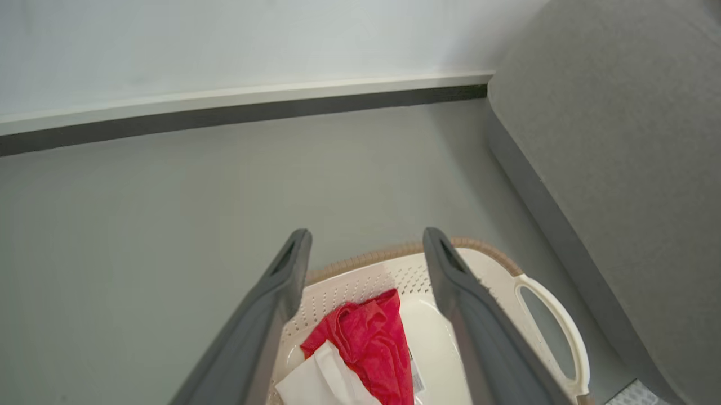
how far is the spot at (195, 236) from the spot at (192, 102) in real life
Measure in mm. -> 220
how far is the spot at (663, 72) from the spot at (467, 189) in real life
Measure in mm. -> 299
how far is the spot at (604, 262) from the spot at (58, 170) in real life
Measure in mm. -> 800
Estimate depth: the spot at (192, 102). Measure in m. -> 0.43
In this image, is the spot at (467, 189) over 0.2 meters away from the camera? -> Yep.
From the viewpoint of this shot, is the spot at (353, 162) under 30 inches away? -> Yep.
